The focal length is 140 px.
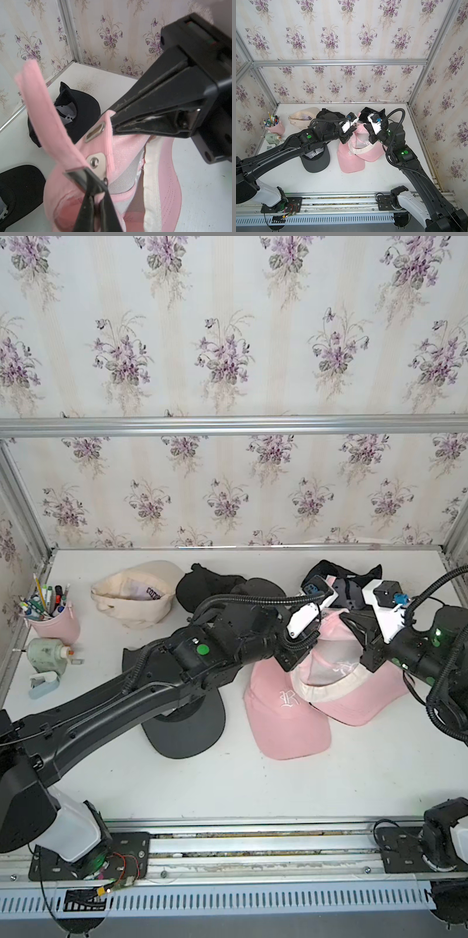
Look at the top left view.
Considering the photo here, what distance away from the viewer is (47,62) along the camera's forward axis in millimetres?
608

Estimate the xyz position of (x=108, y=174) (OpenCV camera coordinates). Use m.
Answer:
(-0.005, 0.035, 0.086)

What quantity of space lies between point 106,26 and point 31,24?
0.30 metres

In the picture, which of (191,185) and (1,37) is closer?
(191,185)

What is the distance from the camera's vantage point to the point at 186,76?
0.307 ft

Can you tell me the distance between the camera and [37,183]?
34.4 centimetres

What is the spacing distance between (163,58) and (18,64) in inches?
23.40

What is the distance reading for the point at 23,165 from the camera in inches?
15.32

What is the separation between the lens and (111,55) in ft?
2.21

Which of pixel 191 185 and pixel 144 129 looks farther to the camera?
pixel 191 185

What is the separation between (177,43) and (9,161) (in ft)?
1.70

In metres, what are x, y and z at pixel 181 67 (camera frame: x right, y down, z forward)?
(0.043, -0.031, 0.099)

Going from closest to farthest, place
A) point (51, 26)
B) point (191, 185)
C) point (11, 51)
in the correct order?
point (191, 185) → point (11, 51) → point (51, 26)

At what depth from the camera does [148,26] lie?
521 millimetres

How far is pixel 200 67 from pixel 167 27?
0.05m

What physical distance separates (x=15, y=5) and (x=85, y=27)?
285mm

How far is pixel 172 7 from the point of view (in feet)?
1.51

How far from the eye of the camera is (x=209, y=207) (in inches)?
13.59

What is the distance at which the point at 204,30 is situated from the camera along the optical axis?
0.11m

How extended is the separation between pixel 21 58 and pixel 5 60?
0.06 metres

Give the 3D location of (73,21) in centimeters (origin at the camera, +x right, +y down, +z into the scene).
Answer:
(-20.7, -42.0, 61.6)

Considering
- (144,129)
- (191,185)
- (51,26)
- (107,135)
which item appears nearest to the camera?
(107,135)

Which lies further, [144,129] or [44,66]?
[44,66]
